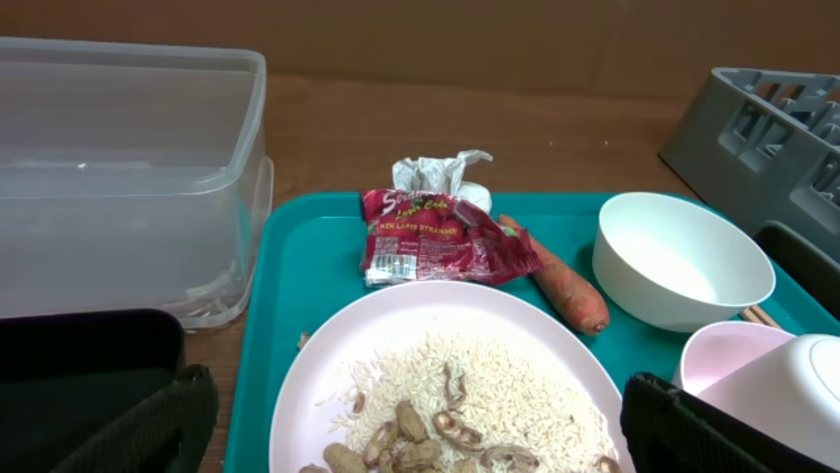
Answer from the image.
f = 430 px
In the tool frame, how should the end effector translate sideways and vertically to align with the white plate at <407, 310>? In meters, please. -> left: 0.01 / down: 0.09
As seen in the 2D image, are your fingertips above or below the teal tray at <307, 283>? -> Below.
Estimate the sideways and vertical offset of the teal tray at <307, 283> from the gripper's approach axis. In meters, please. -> left: 0.08 / down: 0.09
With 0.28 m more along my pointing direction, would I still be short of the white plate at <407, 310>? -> No.
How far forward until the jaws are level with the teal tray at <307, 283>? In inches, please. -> 7
